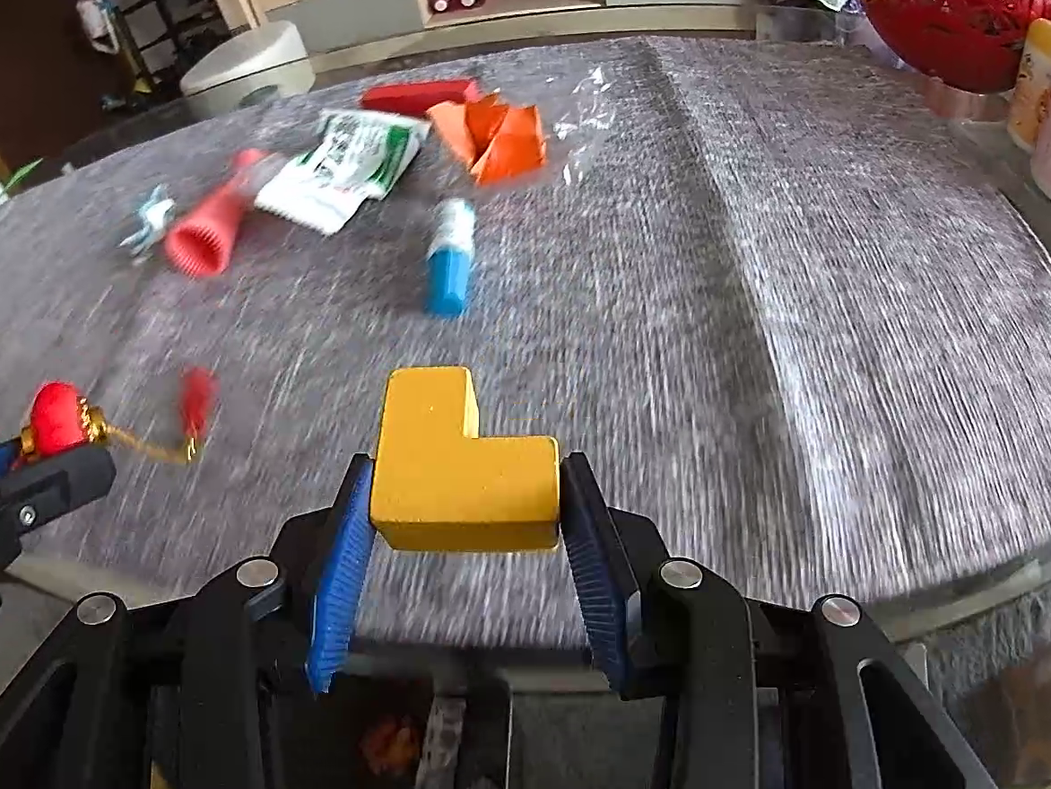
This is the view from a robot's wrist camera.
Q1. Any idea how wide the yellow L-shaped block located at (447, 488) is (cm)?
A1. 3.8 centimeters.

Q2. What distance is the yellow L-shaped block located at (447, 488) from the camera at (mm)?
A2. 109 millimeters.

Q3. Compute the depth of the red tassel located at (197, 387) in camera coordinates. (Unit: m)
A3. 0.231 meters.

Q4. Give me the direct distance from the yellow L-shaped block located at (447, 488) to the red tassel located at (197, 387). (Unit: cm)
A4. 17.0 centimeters.

